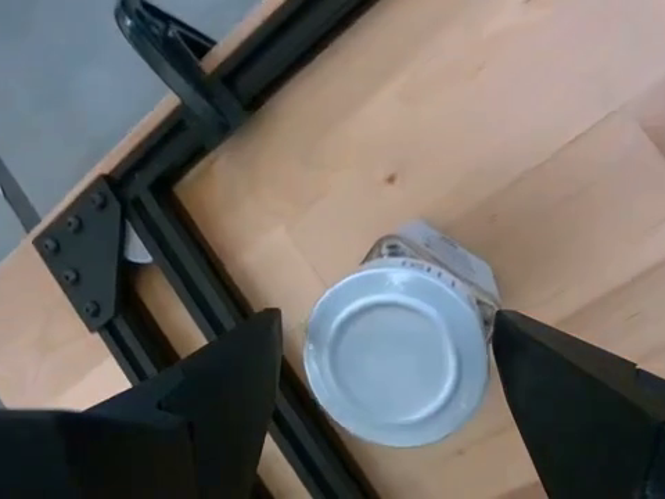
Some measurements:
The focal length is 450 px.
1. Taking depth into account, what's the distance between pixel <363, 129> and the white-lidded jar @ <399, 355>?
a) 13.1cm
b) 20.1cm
a) 13.1cm
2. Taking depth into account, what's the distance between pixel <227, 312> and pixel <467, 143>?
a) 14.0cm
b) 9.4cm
a) 14.0cm
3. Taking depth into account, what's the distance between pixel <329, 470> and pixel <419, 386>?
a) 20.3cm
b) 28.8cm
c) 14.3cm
c) 14.3cm
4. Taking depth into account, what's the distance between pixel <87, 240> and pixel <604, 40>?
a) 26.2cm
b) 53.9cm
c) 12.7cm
a) 26.2cm
